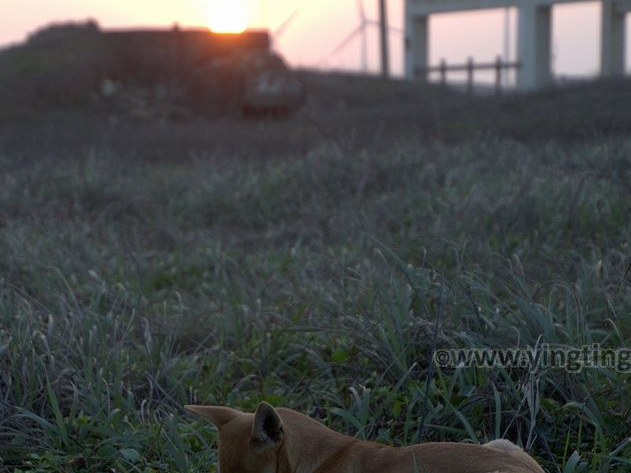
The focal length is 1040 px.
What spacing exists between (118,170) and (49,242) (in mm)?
5255

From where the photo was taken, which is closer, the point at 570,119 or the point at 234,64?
the point at 570,119

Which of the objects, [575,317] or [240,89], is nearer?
[575,317]

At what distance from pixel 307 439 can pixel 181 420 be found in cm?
157

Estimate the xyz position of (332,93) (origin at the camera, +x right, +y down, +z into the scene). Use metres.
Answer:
(0.46, -3.98, 29.35)

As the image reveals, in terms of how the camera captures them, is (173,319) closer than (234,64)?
Yes

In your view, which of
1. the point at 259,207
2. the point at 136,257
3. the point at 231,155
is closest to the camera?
the point at 136,257

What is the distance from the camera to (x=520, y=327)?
535 cm

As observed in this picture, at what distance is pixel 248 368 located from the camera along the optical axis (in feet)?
19.4

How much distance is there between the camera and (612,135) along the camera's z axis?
14137 millimetres

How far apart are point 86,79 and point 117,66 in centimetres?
130

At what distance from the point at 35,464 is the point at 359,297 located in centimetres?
219

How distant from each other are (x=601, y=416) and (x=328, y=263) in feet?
10.9

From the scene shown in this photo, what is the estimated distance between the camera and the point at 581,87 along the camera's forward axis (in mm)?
22707

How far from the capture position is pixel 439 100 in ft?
81.9

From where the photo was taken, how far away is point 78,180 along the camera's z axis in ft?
40.2

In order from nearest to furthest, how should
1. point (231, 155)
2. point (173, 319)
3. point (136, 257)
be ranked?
point (173, 319)
point (136, 257)
point (231, 155)

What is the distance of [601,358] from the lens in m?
5.05

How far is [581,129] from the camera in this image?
15.3m

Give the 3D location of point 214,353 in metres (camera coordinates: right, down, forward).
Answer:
(-0.59, 0.69, 6.08)

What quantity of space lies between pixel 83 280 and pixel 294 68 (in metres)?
25.9

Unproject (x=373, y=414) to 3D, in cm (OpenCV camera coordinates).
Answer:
(28, 87, 512)

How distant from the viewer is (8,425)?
200 inches
